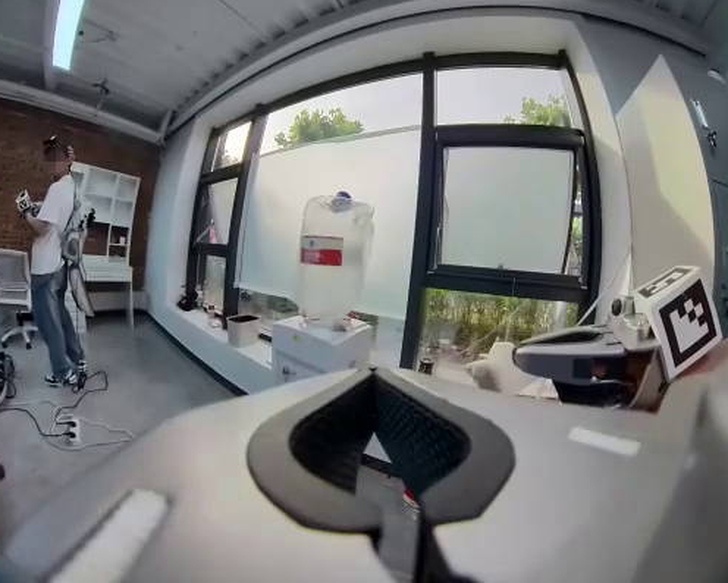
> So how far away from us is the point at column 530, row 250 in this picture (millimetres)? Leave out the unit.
1000
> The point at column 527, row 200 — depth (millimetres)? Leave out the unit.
968
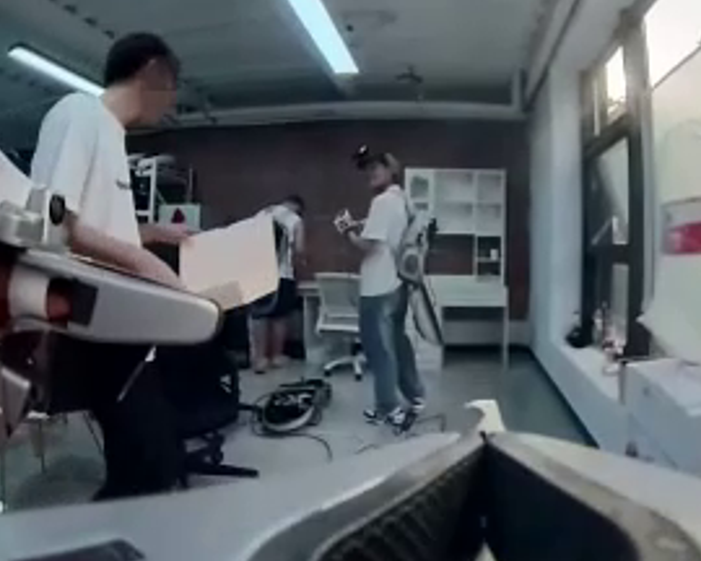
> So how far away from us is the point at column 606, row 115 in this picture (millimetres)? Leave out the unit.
2285
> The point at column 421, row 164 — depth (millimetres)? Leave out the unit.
3899
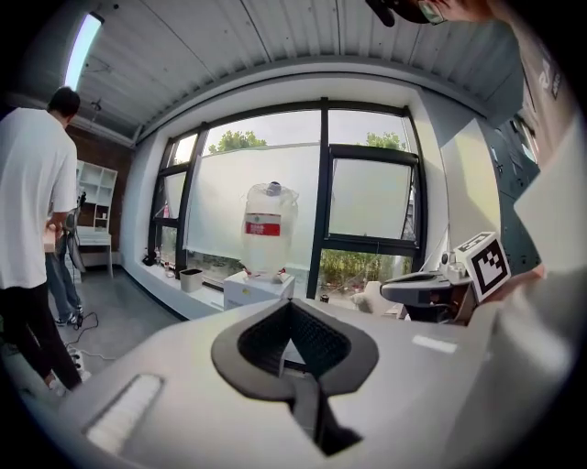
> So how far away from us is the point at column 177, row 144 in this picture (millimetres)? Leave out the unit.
1716
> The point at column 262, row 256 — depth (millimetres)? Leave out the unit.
611
